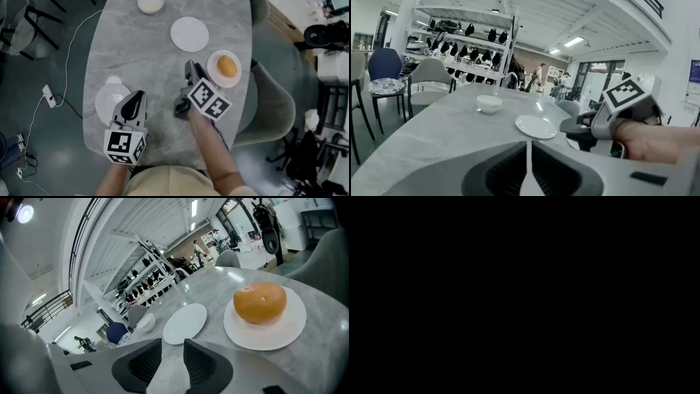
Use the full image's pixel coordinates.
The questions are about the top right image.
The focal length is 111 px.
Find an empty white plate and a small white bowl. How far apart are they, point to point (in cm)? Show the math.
Empty white plate: pixel (536, 126), depth: about 40.2 cm
Small white bowl: pixel (489, 104), depth: about 38.5 cm
Offset across the image: about 19.1 cm
Depth offset = 40.2 - 38.5 = 1.7 cm
Distance = sqrt(offset across the image^2 + depth offset^2) = sqrt(19.1^2 + 1.7^2) = 19.2 cm
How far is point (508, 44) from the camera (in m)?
1.402
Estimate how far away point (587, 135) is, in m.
0.181
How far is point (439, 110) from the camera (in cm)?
31.7
